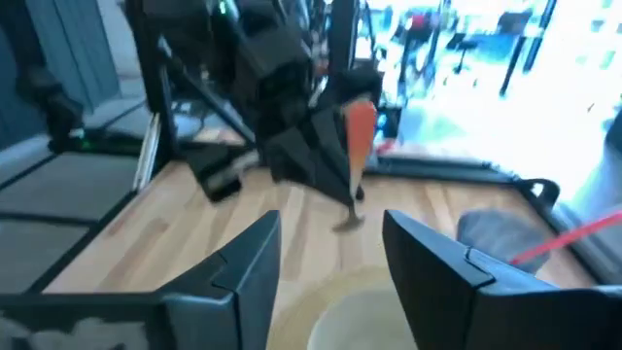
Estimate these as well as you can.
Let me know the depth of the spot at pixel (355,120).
About 0.182 metres
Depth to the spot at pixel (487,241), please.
About 0.342 metres
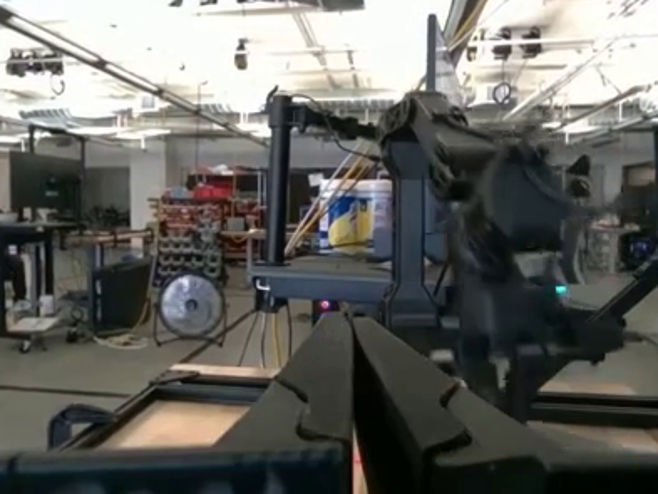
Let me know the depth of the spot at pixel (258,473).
About 0.036 metres
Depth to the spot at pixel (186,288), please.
About 3.485 metres
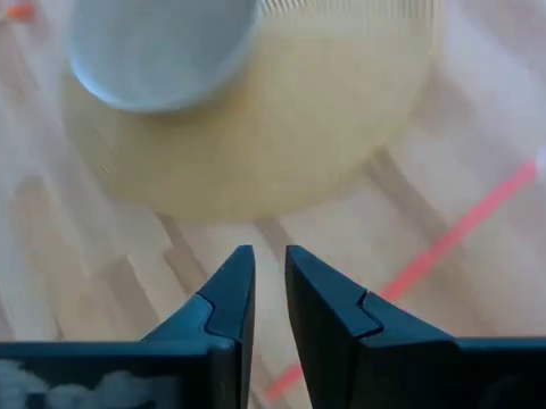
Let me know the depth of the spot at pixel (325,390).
About 0.077 metres
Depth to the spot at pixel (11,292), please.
About 0.333 metres
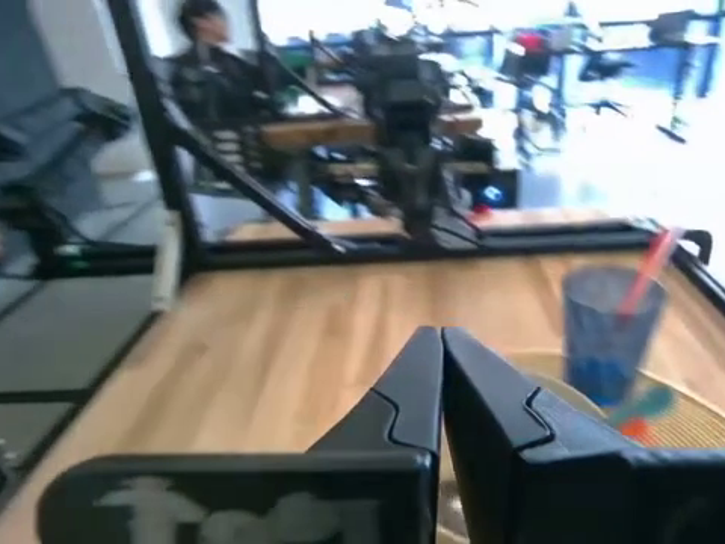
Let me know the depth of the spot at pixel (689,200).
About 2.801 metres
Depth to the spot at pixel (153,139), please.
About 0.709 metres
